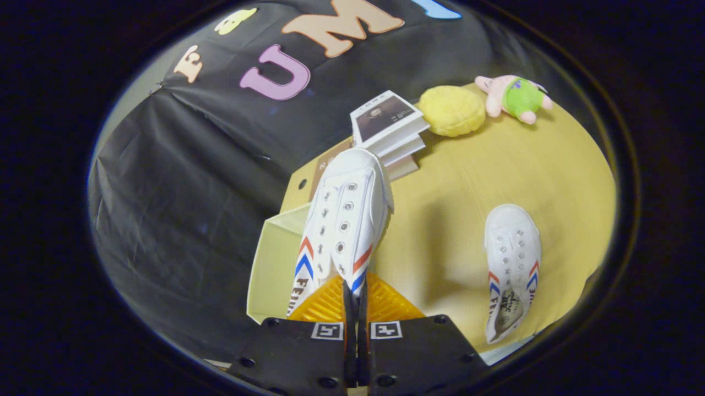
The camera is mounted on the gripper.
**Question:** Where in the image do you see the yellow cushion-like plush, and how far from the camera (in millimeters)?
**Answer:** (451, 110), 273 mm

**Question:** Say the depth of point (276, 289). Report lengths in millimeters.
**Answer:** It's 348 mm away.

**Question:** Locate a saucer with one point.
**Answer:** I don't see any saucer in this image.

**Question:** Does the gap between the lens and point (477, 114) exceed 100 mm?
**Answer:** yes

